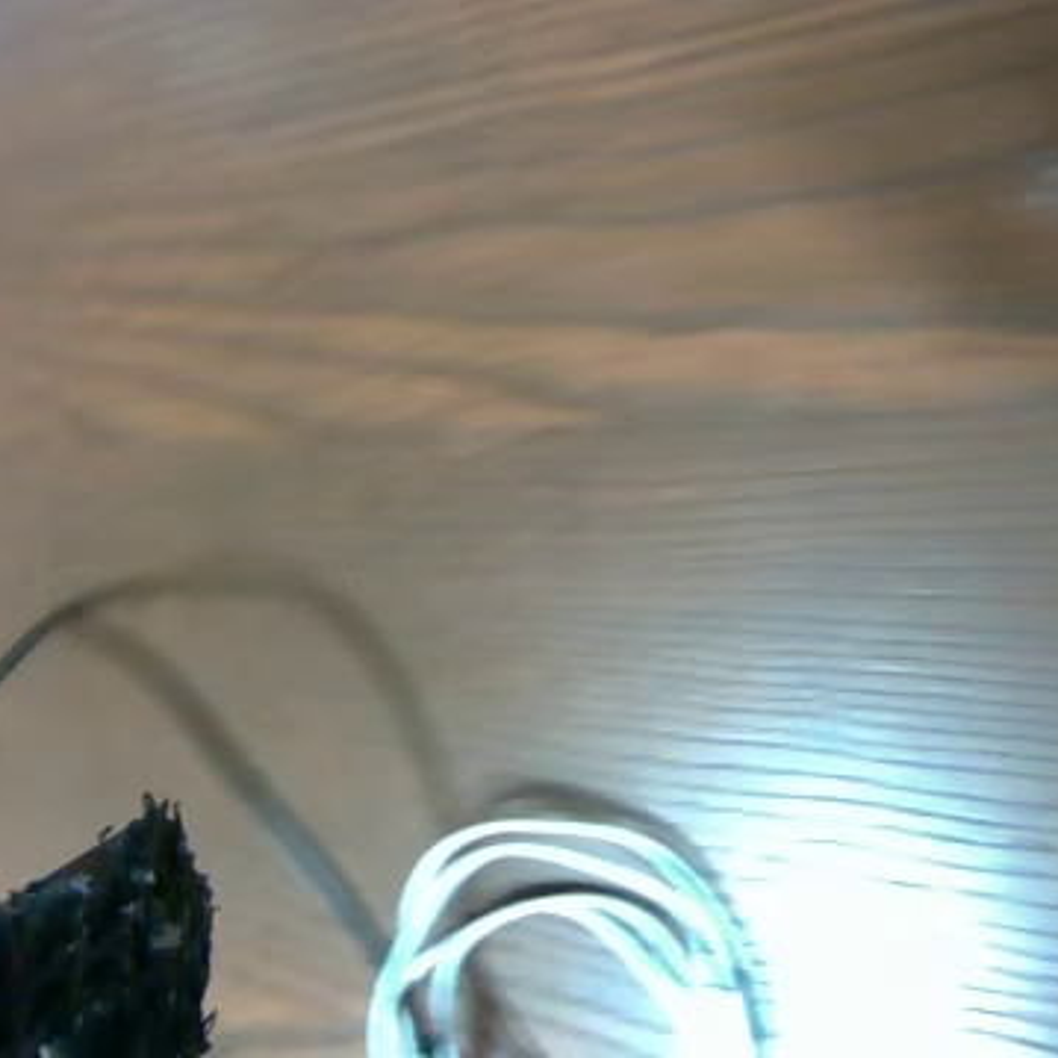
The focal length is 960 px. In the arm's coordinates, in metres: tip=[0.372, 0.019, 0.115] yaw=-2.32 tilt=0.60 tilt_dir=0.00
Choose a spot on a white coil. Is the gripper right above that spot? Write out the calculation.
White coil: pixel (561, 912)
Where the gripper would land: (885, 682)
Gap right in the image ≈ -0.084 m
Gap up in the image ≈ -0.067 m
Image right, in the arm's axes = (cos(yaw), sin(yaw)) = (cos(-2.32), sin(-2.32)) = (-0.681, -0.732)
Image up, in the arm's axes = (-sin(yaw), cos(yaw)) = (0.732, -0.681)
Move = gap right * image right + gap up * image up = -0.084 * (-0.681, -0.732) + (-0.067) * (0.732, -0.681) = (0.008, 0.107) m
Target = tip + move = (0.372, 0.019) + (0.008, 0.107) = (0.380, 0.126) m
Distance to move = sqrt(0.008^2 + 0.107^2) = 0.107 m
Lined up (within 0.02 m)? 0.107 >= 0.02, so no
